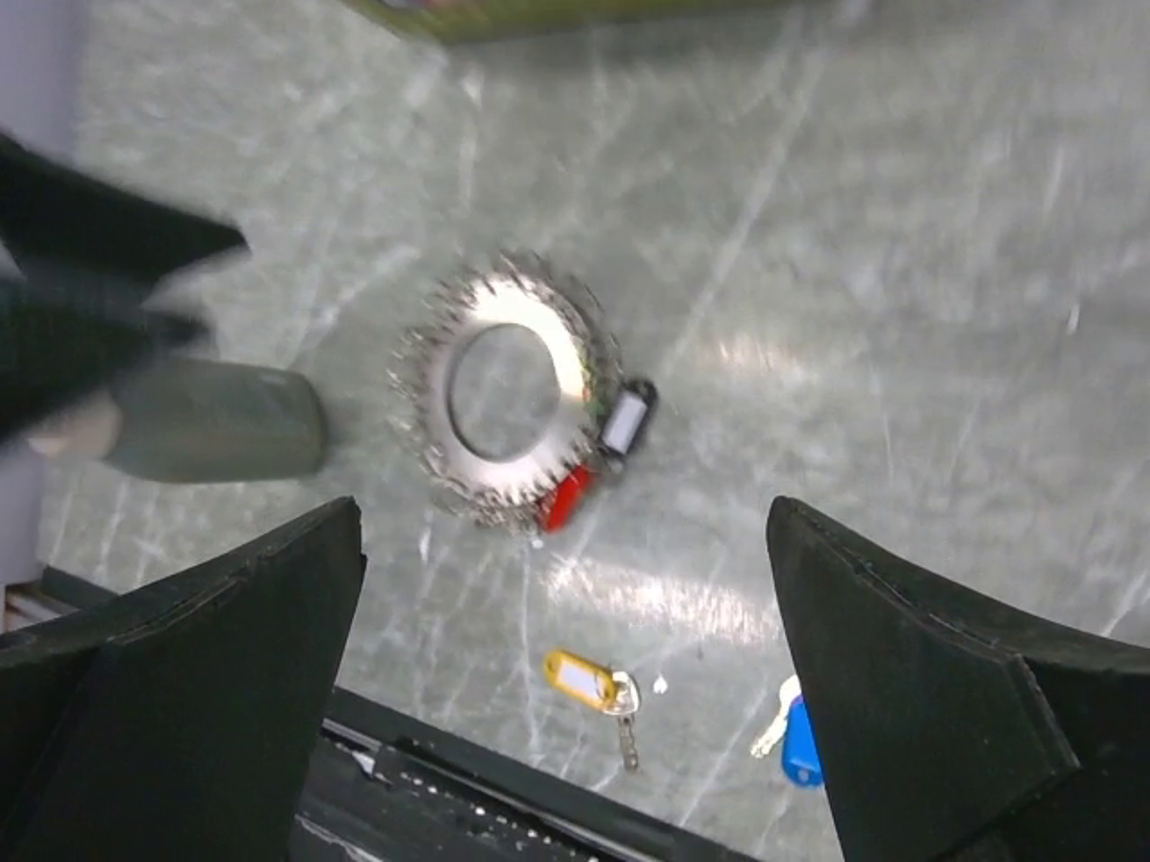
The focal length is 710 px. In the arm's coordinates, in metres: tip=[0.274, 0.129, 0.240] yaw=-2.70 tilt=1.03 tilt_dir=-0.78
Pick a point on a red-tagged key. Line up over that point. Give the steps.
Red-tagged key: at (561, 503)
Where the gripper would land: (812, 488)
Gap right in the picture: about -0.140 m
Gap up in the picture: about -0.010 m
Picture right, in the arm's axes = (cos(yaw), sin(yaw)) = (cos(-2.70), sin(-2.70)) = (-0.904, -0.427)
Picture up, in the arm's axes = (-sin(yaw), cos(yaw)) = (0.427, -0.904)
Move = gap right * picture right + gap up * picture up = -0.140 * (-0.904, -0.427) + (-0.010) * (0.427, -0.904) = (0.122, 0.069) m
New position = tip + move = (0.274, 0.129) + (0.122, 0.069) = (0.396, 0.198) m
Distance to move = sqrt(0.122^2 + 0.069^2) = 0.140 m
Already lined up (within 0.02 m)? 0.140 >= 0.02, so no
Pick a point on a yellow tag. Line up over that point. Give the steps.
Yellow tag: at (572, 674)
Where the gripper would land: (812, 488)
Gap right in the picture: about -0.135 m
Gap up in the picture: about -0.108 m
Picture right, in the arm's axes = (cos(yaw), sin(yaw)) = (cos(-2.70), sin(-2.70)) = (-0.904, -0.427)
Picture up, in the arm's axes = (-sin(yaw), cos(yaw)) = (0.427, -0.904)
Move = gap right * picture right + gap up * picture up = -0.135 * (-0.904, -0.427) + (-0.108) * (0.427, -0.904) = (0.076, 0.155) m
New position = tip + move = (0.274, 0.129) + (0.076, 0.155) = (0.350, 0.284) m
Distance to move = sqrt(0.076^2 + 0.155^2) = 0.173 m
Already lined up (within 0.02 m)? 0.173 >= 0.02, so no
